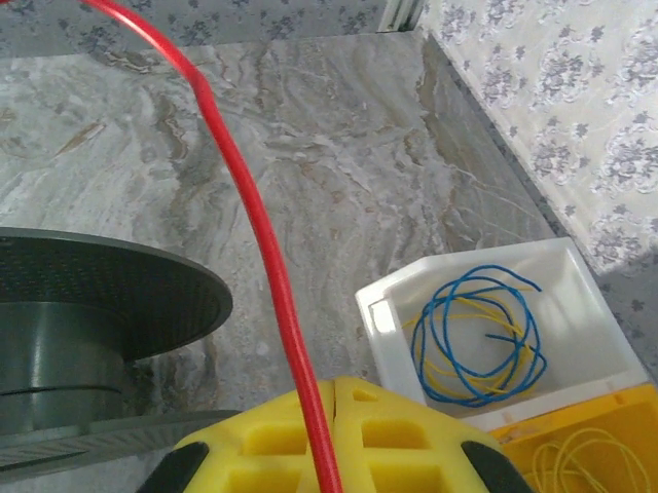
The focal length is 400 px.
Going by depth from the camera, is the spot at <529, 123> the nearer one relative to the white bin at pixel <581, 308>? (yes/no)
No
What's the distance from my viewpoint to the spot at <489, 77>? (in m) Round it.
Depth: 0.50 m.
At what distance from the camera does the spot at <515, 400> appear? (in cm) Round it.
Its depth is about 32 cm.
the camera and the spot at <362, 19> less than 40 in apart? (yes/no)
Yes
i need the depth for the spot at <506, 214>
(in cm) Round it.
44 cm, roughly.
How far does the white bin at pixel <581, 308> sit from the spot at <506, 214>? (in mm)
The distance is about 145 mm.
